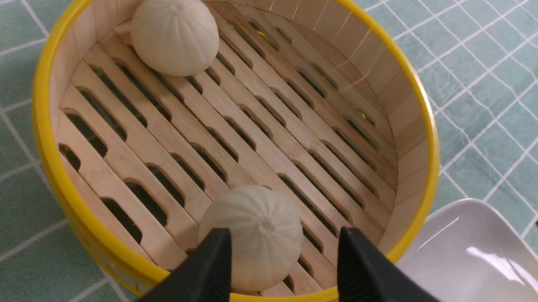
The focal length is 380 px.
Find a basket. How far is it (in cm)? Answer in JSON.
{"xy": [301, 120], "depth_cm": 24.3}
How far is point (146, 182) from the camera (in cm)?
19.5
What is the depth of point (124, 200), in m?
0.19
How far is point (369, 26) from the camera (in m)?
0.28
